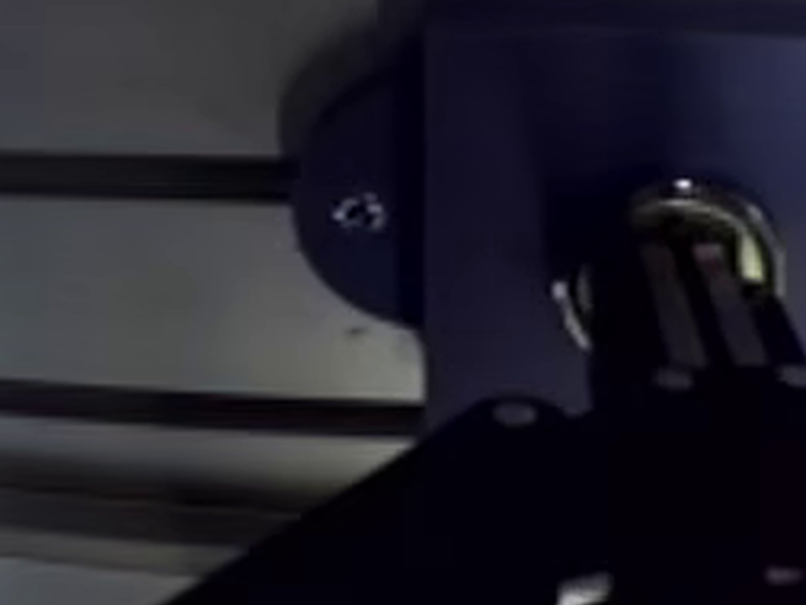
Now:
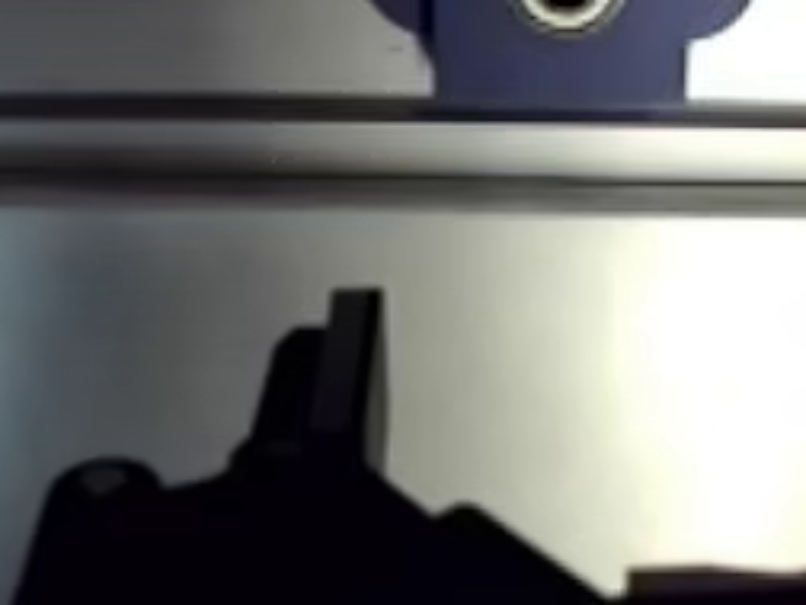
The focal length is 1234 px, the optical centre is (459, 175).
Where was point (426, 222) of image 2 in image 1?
hidden
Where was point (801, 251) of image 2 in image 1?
out of view
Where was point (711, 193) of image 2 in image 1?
out of view
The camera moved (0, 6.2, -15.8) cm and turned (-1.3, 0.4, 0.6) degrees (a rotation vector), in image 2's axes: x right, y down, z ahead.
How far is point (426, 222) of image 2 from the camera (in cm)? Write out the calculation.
Match in image 1: hidden, so can't triangulate
Depth by eye ≈ 39.7 cm
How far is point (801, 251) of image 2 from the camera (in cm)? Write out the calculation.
Match in image 1: out of view, so can't triangulate
Depth by eye ≈ 39.9 cm
